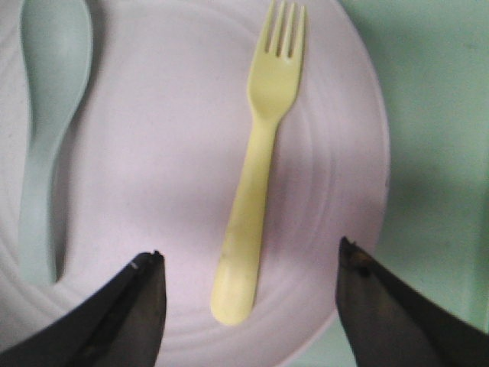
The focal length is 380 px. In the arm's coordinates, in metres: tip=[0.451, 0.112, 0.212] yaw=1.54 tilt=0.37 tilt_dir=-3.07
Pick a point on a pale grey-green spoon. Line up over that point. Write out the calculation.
Pale grey-green spoon: pixel (56, 38)
Going straight down, the gripper lands at: (256, 237)
Gap right in the picture ~ -0.102 m
Gap up in the picture ~ 0.106 m
Picture right, in the arm's axes = (cos(yaw), sin(yaw)) = (cos(1.54), sin(1.54)) = (0.031, 1.000)
Picture up, in the arm's axes = (-sin(yaw), cos(yaw)) = (-1.000, 0.031)
Move = gap right * picture right + gap up * picture up = -0.102 * (0.031, 1.000) + 0.106 * (-1.000, 0.031) = (-0.109, -0.099) m
Goal = tip + move = (0.451, 0.112) + (-0.109, -0.099) = (0.342, 0.013) m
Length of the move = sqrt((-0.109)**2 + (-0.099)**2) = 0.147 m
Lined up to begin with (within 0.02 m)? 0.147 >= 0.02, so no
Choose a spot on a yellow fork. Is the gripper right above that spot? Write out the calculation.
Yellow fork: pixel (273, 78)
Going straight down, the gripper lands at: (256, 237)
Gap right in the picture ~ 0.010 m
Gap up in the picture ~ 0.081 m
Picture right, in the arm's axes = (cos(yaw), sin(yaw)) = (cos(1.54), sin(1.54)) = (0.031, 1.000)
Picture up, in the arm's axes = (-sin(yaw), cos(yaw)) = (-1.000, 0.031)
Move = gap right * picture right + gap up * picture up = 0.010 * (0.031, 1.000) + 0.081 * (-1.000, 0.031) = (-0.081, 0.013) m
Goal = tip + move = (0.451, 0.112) + (-0.081, 0.013) = (0.370, 0.125) m
Length of the move = sqrt((-0.081)**2 + 0.013**2) = 0.082 m
Lined up (within 0.02 m)? 0.082 >= 0.02, so no
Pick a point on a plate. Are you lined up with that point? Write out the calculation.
Plate: pixel (153, 149)
Going straight down, the gripper lands at: (256, 237)
Gap right in the picture ~ -0.054 m
Gap up in the picture ~ 0.047 m
Picture right, in the arm's axes = (cos(yaw), sin(yaw)) = (cos(1.54), sin(1.54)) = (0.031, 1.000)
Picture up, in the arm's axes = (-sin(yaw), cos(yaw)) = (-1.000, 0.031)
Move = gap right * picture right + gap up * picture up = -0.054 * (0.031, 1.000) + 0.047 * (-1.000, 0.031) = (-0.049, -0.053) m
Goal = tip + move = (0.451, 0.112) + (-0.049, -0.053) = (0.402, 0.059) m
Length of the move = sqrt((-0.049)**2 + (-0.053)**2) = 0.072 m
Lined up (within 0.02 m)? 0.072 >= 0.02, so no
